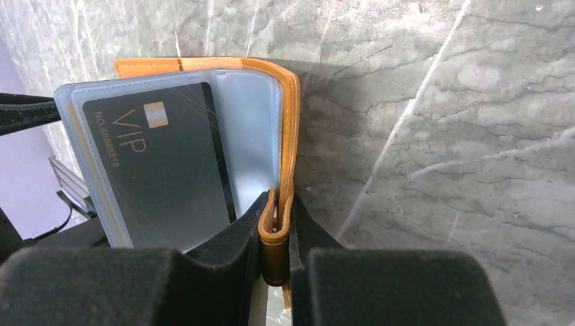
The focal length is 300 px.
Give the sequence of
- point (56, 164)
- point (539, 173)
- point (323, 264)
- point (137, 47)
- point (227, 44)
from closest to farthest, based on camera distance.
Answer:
point (323, 264) < point (539, 173) < point (227, 44) < point (137, 47) < point (56, 164)

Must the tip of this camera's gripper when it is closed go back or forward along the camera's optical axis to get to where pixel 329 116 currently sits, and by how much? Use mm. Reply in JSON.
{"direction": "back", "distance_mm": 29}

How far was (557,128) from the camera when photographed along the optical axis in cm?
7.6

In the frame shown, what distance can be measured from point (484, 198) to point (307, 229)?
5.7 cm

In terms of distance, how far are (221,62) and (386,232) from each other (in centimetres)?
10.8

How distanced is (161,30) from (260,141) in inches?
3.90

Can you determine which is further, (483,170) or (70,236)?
(70,236)

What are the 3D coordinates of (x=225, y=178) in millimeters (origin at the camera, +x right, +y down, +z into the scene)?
(-36, 9, 158)

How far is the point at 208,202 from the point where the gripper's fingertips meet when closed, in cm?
4.0

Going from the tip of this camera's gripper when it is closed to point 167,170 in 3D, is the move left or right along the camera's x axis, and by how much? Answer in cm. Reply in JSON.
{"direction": "left", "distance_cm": 5.4}

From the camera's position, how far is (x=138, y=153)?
13.2 centimetres

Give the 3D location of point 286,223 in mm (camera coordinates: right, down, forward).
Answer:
(-2, 20, 98)

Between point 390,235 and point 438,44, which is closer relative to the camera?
point 438,44

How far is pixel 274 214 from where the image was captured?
4.48 inches

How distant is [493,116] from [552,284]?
0.184ft

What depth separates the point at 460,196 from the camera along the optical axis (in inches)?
3.85

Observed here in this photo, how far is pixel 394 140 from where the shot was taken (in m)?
0.106

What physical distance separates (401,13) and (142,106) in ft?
0.355

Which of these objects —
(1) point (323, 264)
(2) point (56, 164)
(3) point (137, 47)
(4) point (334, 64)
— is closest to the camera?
(1) point (323, 264)

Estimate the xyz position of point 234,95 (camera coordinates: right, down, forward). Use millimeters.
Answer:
(-28, -31, 138)

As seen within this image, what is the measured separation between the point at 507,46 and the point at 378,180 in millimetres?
59

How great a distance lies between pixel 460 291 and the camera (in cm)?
3.0

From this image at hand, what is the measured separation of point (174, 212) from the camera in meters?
0.148

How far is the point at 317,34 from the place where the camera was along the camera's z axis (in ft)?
0.359

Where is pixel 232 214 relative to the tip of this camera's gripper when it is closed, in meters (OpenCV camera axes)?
(-0.028, 0.011, 0.017)

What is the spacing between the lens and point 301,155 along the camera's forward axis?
0.452 feet

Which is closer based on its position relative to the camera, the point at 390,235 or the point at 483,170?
the point at 483,170
